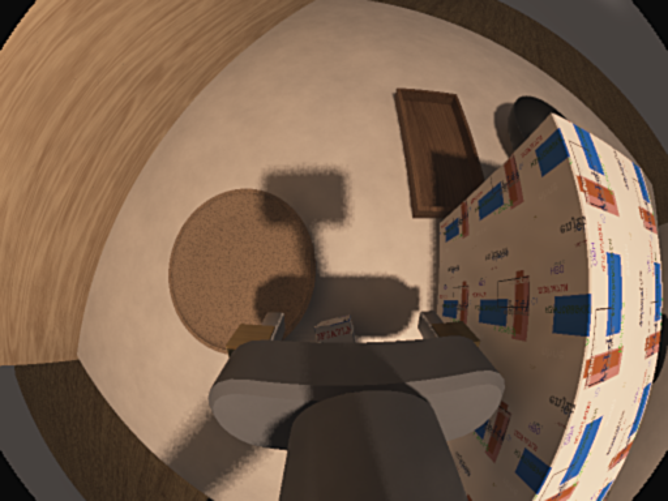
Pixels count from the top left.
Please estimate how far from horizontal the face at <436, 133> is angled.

0°.

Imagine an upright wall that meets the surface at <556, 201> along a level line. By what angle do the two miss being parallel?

0°.

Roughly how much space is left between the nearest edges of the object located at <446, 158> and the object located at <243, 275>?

4 inches.

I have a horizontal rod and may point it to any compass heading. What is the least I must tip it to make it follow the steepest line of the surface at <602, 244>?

0°.

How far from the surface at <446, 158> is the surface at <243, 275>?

10 inches.

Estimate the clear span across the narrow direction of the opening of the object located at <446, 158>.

3 inches.

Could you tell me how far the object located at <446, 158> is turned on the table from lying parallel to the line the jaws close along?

90°.

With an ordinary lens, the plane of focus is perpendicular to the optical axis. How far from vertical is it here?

78°.

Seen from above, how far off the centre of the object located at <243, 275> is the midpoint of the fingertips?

5 inches.

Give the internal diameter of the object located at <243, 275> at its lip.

6 inches.

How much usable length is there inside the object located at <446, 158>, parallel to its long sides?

6 inches.

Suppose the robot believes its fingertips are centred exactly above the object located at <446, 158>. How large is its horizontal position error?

8 inches.

